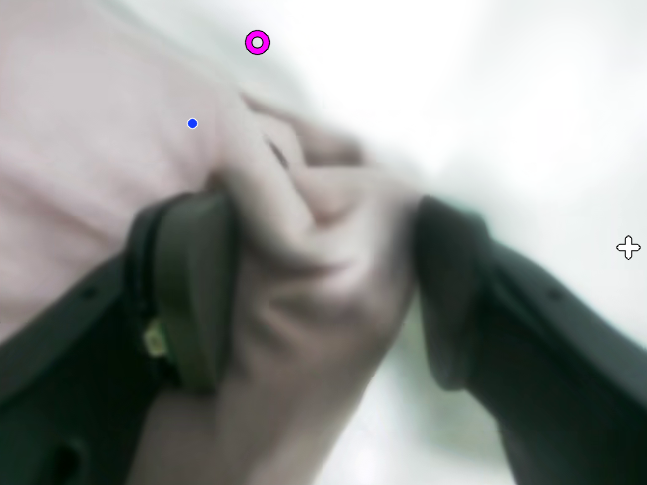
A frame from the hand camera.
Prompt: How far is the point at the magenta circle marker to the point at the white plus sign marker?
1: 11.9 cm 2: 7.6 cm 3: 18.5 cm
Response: 1: 11.9 cm

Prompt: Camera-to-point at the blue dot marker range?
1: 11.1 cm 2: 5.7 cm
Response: 1: 11.1 cm

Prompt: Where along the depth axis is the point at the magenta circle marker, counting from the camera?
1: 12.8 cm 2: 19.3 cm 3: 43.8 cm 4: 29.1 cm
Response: 1: 12.8 cm

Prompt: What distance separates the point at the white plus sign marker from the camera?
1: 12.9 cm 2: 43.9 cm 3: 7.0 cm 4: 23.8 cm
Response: 1: 12.9 cm

